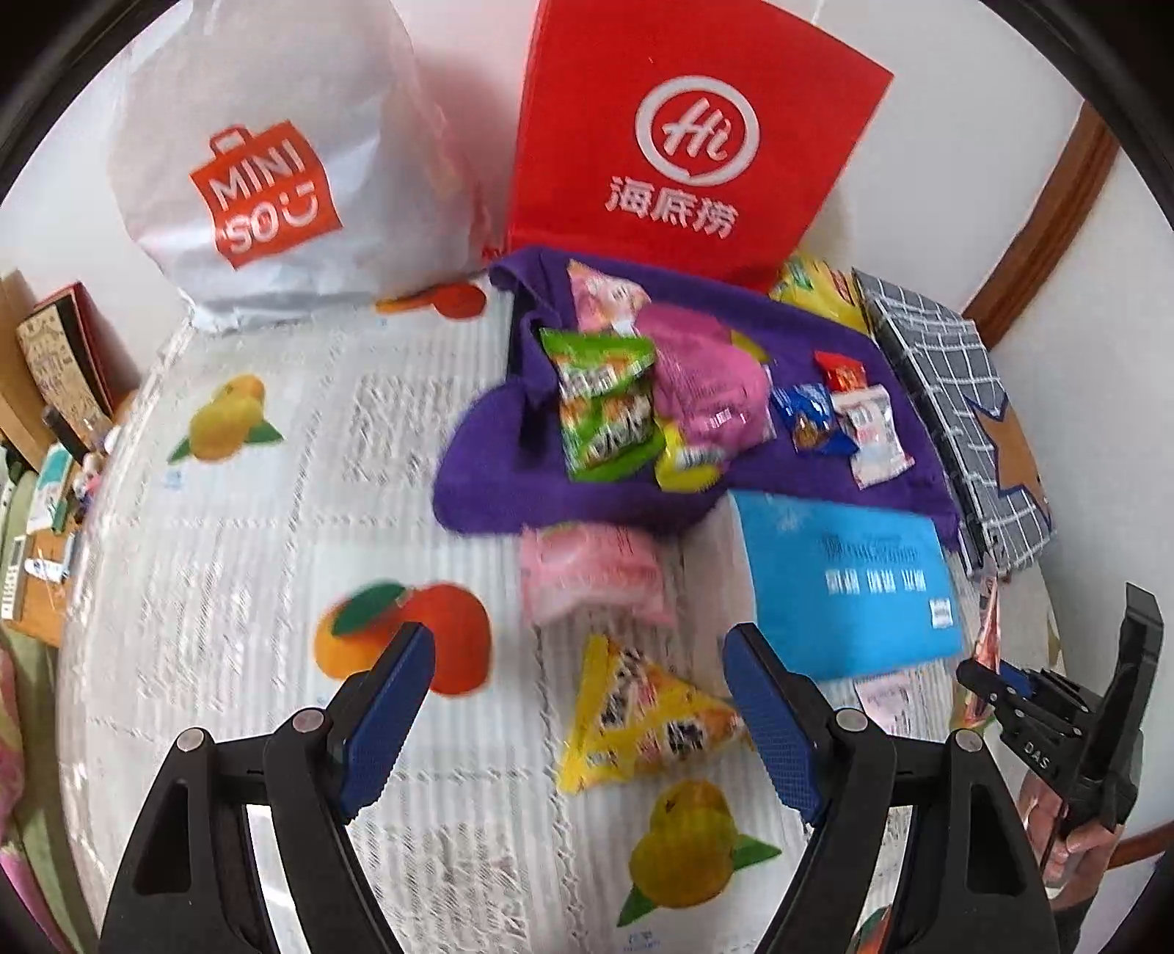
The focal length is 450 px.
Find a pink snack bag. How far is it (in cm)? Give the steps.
Location: (572, 564)
Edges: (521, 574), (662, 574)
Size in pixels = 662 - 521 = 141 px
Real size ≈ 6.2 cm
Depth = focal length × real size / size in pixels = 450 × 6.2 / 141 = 19.8 cm
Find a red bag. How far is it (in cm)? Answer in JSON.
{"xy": [687, 133], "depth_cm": 21.1}
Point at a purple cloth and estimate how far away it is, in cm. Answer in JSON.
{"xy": [503, 478], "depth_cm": 19.0}
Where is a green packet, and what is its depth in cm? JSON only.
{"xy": [613, 435], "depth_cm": 22.4}
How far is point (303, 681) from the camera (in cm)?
16.2
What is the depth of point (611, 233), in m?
0.285
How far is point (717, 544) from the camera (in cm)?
19.5
